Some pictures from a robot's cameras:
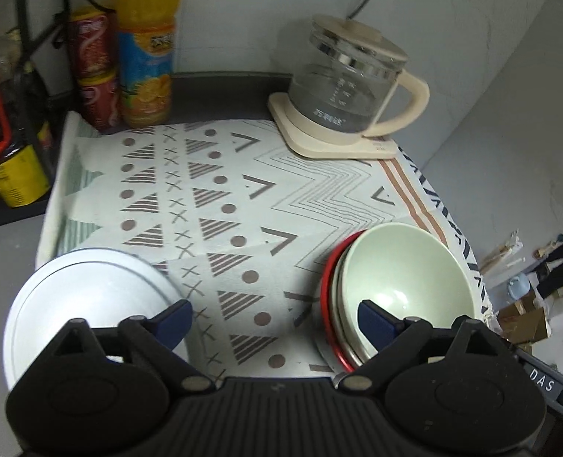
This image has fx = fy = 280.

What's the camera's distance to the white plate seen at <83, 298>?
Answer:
~0.212 m
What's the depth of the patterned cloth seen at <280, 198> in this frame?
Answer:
~0.360 m
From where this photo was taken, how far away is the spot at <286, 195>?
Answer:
~0.365 m
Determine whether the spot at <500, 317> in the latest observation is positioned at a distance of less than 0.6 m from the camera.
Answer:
no
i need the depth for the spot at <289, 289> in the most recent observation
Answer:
~0.294 m
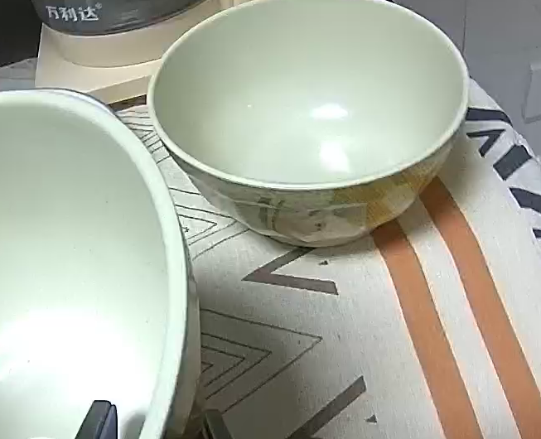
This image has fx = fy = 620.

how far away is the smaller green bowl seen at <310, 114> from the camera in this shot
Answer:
~0.355 m
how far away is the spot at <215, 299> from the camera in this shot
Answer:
~0.295 m
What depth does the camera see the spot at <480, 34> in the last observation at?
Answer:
~0.692 m
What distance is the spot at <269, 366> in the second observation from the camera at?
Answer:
~0.271 m
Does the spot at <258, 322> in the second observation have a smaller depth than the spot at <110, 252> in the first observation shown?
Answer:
no
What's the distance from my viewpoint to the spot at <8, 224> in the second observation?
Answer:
~0.166 m
